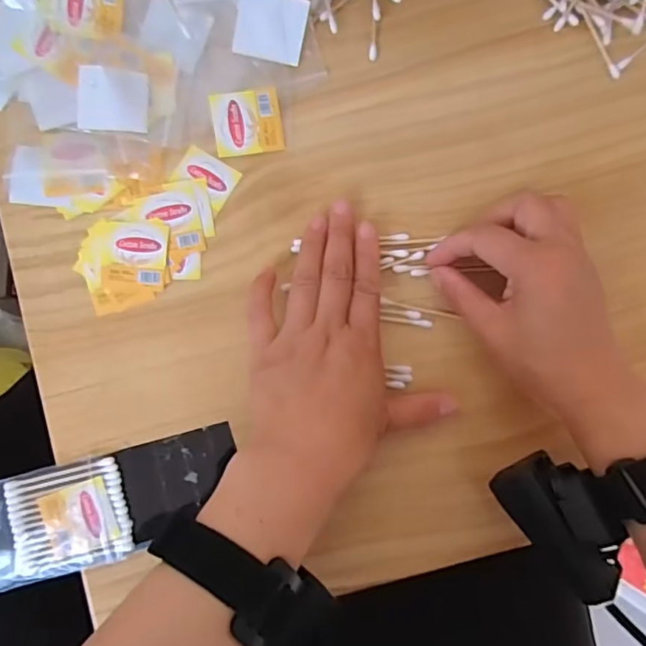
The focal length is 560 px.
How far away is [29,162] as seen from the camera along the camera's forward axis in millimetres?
351

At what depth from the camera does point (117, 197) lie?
352 mm

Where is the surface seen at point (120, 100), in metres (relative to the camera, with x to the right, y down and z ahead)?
(-0.128, -0.141, 0.340)

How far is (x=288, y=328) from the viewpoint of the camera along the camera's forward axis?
31.9cm

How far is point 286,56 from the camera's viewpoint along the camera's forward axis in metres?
0.352

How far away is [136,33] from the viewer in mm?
349

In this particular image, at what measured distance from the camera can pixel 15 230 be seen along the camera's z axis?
1.159 feet

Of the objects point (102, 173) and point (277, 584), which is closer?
point (277, 584)

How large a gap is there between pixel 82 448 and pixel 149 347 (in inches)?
2.99

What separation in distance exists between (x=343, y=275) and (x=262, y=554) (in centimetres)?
15.8

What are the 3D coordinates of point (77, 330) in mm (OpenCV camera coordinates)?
(-156, 5, 346)

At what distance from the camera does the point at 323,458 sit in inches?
10.94

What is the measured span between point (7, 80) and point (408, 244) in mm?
277

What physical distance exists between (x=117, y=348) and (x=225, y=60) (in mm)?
199

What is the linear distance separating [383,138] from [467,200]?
67 millimetres

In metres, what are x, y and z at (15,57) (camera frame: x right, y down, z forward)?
(-0.195, -0.169, 0.337)

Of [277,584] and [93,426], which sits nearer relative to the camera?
[277,584]

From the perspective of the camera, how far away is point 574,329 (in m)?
0.287

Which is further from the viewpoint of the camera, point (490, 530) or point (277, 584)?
point (490, 530)

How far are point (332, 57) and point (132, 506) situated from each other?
31.3 centimetres

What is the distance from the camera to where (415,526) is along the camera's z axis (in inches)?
13.77
